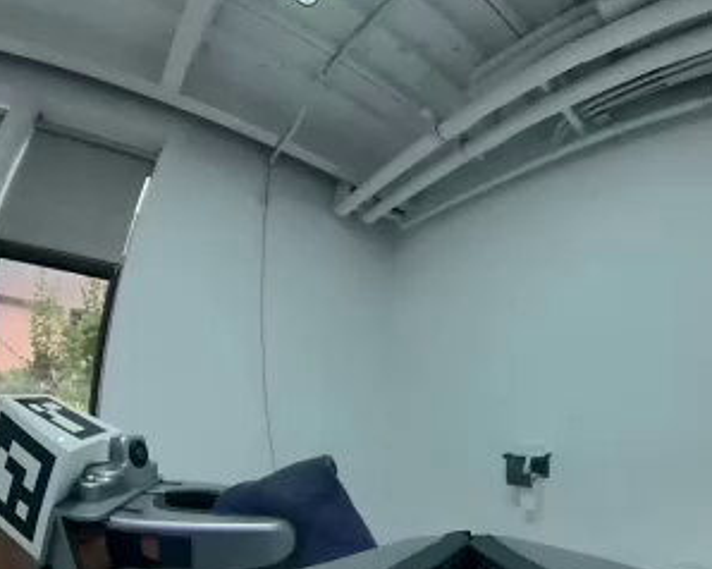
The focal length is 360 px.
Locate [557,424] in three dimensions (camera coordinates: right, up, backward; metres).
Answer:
(0.772, -0.540, -1.179)

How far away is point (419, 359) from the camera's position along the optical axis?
6.508ft

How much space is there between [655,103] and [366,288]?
1833 mm

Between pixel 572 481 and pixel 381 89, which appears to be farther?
pixel 381 89

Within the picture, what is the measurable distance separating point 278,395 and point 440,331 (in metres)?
0.92

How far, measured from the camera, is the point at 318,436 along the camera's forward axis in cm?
187.2

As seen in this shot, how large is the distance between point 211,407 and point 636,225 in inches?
79.30

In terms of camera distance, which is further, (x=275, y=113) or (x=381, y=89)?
(x=275, y=113)

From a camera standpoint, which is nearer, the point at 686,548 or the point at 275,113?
the point at 686,548

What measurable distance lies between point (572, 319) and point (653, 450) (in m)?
0.62

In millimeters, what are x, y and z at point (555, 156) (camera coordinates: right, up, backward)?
(887, 643, -1513)

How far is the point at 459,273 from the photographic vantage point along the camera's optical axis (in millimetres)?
1917

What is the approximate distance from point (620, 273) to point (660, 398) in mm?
516

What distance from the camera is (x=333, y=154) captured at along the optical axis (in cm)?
218.0

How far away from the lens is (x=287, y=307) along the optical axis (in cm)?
201.4

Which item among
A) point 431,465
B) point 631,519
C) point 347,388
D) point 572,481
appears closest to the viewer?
point 631,519

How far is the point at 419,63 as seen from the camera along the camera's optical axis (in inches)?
66.82

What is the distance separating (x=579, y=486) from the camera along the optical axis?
101.6 centimetres

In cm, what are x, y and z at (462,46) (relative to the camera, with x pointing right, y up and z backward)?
(42.1, 113.7, -155.9)

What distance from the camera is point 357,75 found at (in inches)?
71.22

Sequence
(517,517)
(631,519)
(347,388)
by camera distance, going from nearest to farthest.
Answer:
(631,519) < (517,517) < (347,388)

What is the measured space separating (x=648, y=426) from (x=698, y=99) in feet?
4.29

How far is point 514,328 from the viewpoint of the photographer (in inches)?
59.07
